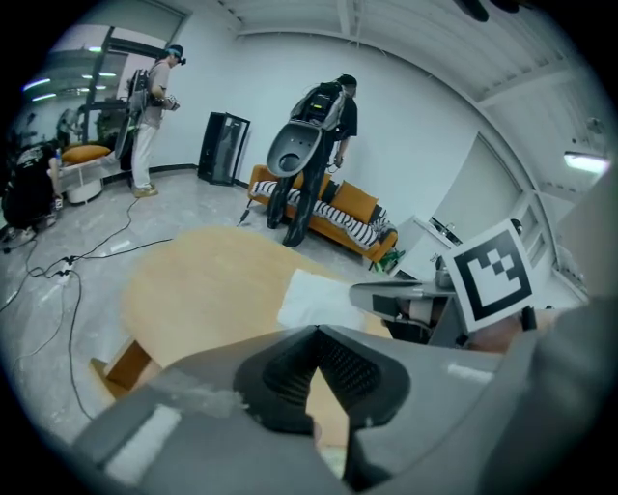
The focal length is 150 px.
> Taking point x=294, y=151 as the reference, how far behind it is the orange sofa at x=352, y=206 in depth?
73.5 centimeters
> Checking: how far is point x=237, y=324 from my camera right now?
26.6 centimeters
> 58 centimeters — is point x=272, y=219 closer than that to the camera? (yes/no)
no
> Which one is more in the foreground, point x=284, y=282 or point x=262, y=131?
point x=284, y=282
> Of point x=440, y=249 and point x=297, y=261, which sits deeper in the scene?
point x=440, y=249
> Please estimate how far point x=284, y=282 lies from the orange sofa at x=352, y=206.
150.8 centimeters
